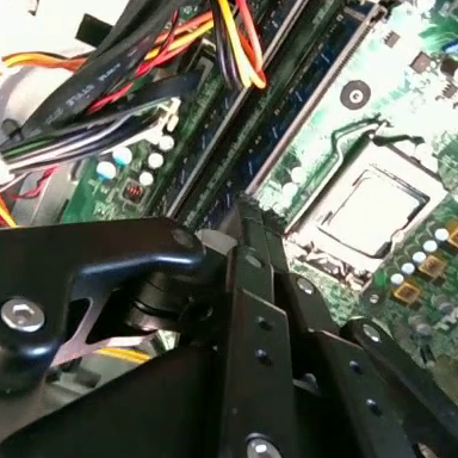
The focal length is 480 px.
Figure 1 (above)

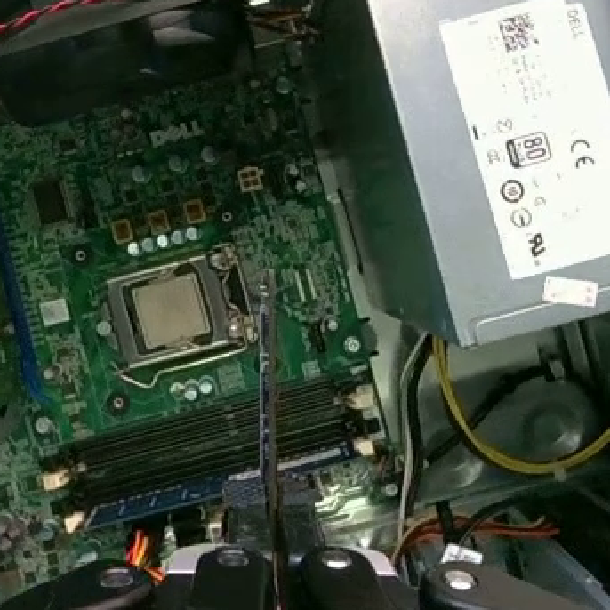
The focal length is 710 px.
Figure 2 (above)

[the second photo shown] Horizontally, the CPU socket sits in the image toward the left.
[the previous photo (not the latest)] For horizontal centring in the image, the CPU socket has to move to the left.
